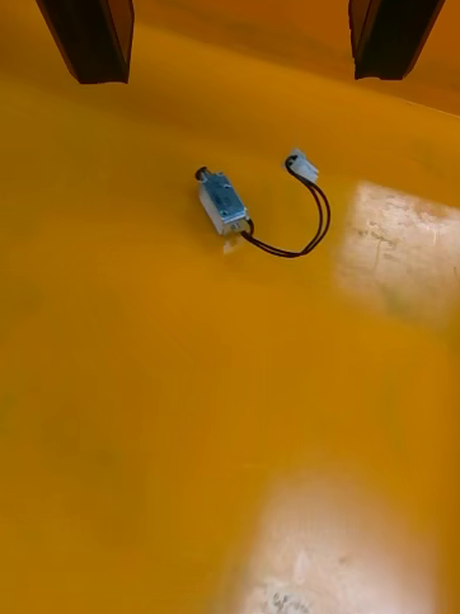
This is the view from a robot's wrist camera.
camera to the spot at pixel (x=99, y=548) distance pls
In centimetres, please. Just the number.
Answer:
14.1
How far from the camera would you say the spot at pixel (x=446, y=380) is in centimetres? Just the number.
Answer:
16.6
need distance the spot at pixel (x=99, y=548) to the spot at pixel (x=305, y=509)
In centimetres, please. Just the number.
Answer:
6.0
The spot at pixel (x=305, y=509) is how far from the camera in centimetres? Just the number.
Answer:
14.8
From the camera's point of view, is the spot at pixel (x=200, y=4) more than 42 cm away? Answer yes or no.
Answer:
No
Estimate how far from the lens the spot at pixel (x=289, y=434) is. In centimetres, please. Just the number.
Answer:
15.6
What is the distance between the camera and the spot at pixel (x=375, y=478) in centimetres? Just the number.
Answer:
15.2
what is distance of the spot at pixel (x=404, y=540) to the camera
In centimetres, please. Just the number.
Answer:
14.6
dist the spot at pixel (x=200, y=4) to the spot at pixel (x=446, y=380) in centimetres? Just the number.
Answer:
18.2
